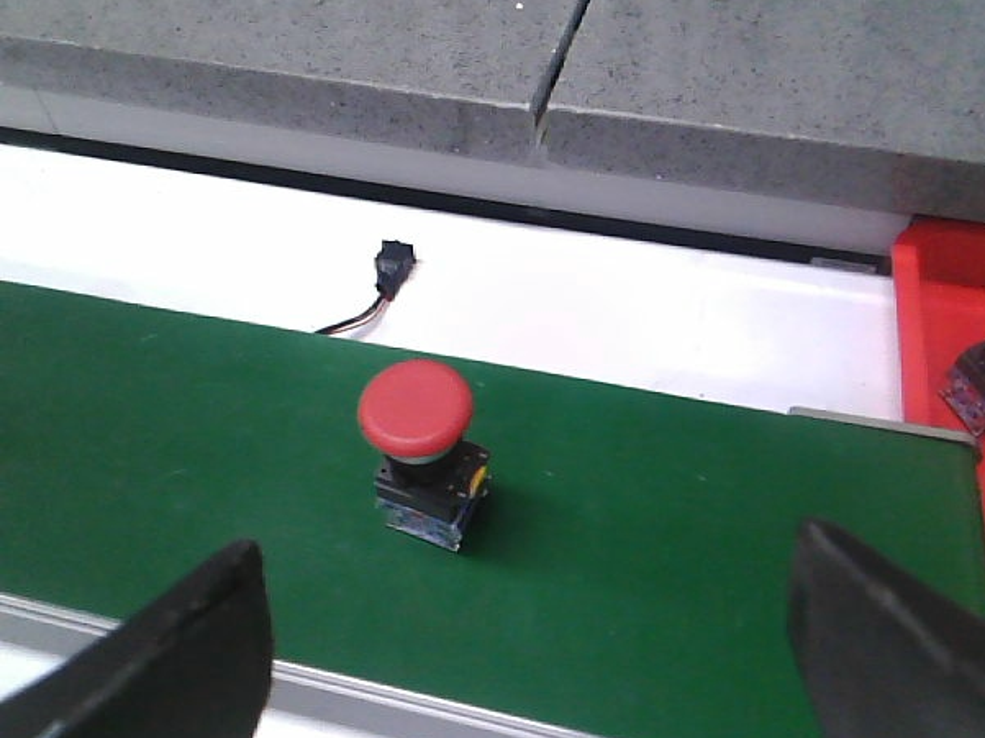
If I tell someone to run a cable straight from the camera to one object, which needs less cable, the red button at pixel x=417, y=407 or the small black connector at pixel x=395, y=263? The red button.
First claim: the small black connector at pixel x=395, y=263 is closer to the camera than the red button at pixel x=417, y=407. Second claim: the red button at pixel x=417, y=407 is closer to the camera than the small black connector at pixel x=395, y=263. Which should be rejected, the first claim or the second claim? The first claim.
